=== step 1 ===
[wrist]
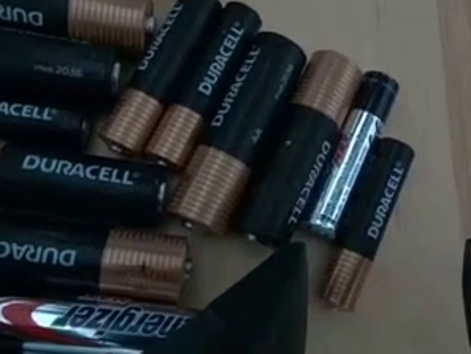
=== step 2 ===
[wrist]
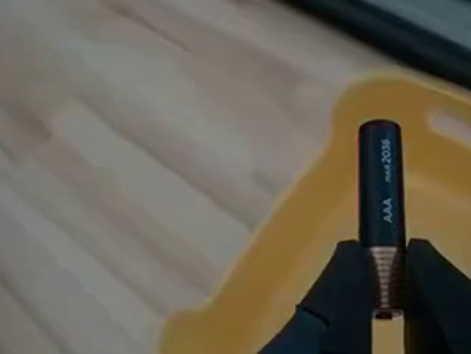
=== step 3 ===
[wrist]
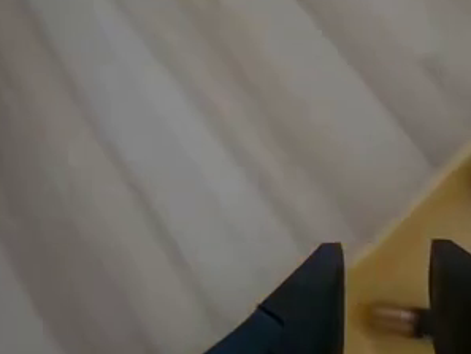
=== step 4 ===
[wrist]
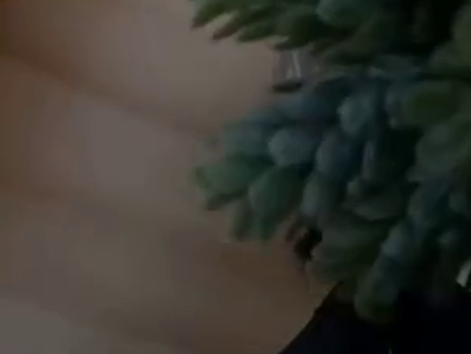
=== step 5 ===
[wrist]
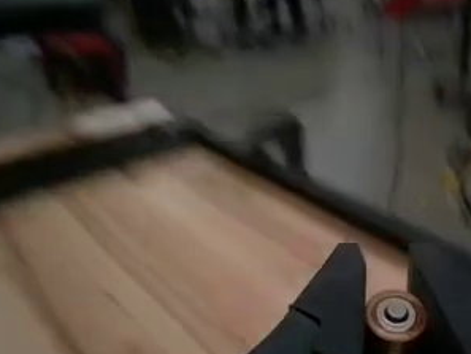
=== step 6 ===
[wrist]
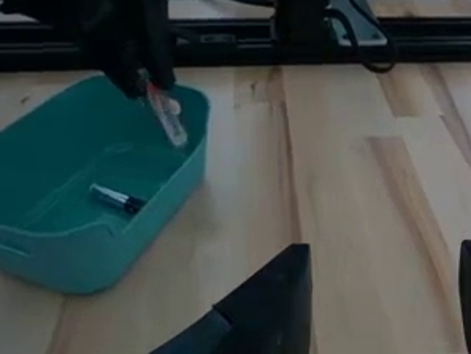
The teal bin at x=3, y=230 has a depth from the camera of 272 mm.
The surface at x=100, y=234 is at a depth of 277 mm.
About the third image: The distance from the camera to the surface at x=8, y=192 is 207 mm.
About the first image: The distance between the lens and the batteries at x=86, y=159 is 116 mm.
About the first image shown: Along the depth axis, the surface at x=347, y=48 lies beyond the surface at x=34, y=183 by 23 mm.
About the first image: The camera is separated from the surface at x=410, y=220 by 128 mm.
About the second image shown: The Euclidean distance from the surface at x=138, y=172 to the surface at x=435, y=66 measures 170 mm.
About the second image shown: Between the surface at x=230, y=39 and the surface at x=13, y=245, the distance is 168 mm.
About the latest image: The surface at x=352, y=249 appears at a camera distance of 319 mm.
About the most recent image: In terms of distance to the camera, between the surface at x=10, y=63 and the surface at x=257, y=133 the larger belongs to the surface at x=10, y=63.
